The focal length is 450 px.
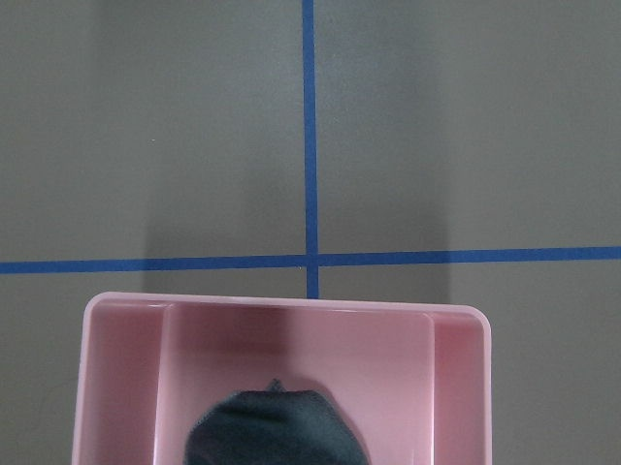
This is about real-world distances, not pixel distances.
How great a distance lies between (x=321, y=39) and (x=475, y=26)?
0.135 metres

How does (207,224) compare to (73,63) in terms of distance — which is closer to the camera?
(207,224)

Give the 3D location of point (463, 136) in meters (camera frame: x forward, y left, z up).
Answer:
(0.379, -0.128, 0.080)

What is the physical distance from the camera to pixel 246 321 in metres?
0.370

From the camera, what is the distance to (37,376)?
380 millimetres

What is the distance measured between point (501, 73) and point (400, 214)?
0.494ft

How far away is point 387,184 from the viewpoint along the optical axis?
37.9cm

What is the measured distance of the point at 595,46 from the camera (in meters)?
0.382

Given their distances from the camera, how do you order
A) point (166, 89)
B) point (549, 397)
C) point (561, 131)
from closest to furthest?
point (549, 397) < point (561, 131) < point (166, 89)

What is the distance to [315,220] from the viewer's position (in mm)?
379

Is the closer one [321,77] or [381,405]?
[381,405]

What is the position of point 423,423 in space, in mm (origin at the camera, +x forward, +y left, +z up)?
(352, -88, -152)

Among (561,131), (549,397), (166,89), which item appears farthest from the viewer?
(166,89)

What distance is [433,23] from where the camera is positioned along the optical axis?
393 millimetres

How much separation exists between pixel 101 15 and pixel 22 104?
10.9 centimetres

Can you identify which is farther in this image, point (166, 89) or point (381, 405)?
point (166, 89)

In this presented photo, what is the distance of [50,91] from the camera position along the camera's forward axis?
408 mm

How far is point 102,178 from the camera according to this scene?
39.5 centimetres

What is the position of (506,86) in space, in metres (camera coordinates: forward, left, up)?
(0.382, -0.166, 0.123)

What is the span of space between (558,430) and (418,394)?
0.365 feet

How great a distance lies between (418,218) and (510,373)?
0.143 m

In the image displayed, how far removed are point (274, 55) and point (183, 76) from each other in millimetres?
83

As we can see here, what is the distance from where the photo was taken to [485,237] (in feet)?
1.209
